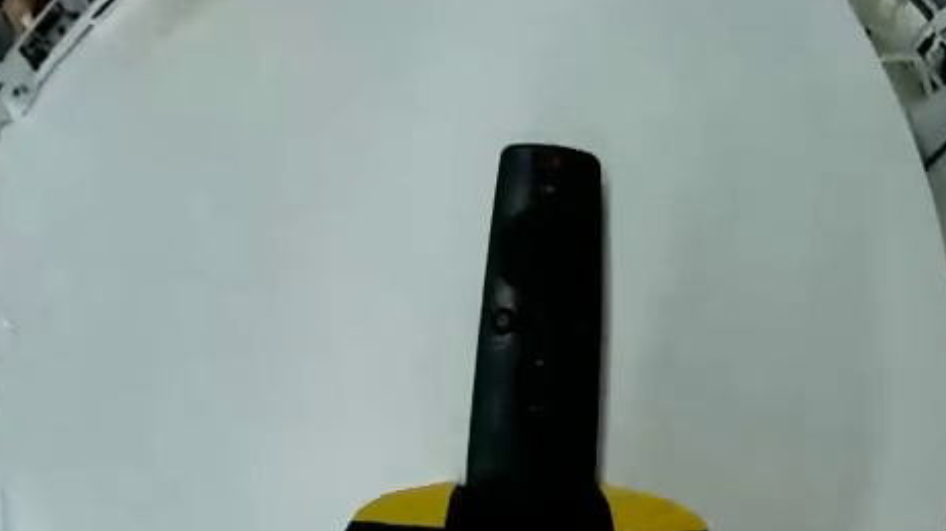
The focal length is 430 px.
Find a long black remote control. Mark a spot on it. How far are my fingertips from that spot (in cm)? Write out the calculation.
Where the fingertips would meet: at (526, 440), depth ~ 12.4 cm
Long black remote control: at (526, 503), depth ~ 10.7 cm
Ahead = object depth - fingertip depth = 10.7 - 12.4 = -1.7 cm
Right of the fingertips ~ 0.0 cm
Down from the fingertips ~ 1.3 cm
Total distance = sqrt(ahead**2 + right**2 + down**2) = sqrt((-1.7)**2 + 0.0**2 + 1.3**2) = 2.1 cm
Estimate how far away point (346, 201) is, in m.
0.159
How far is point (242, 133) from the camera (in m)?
0.175
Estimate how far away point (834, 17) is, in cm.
22.7
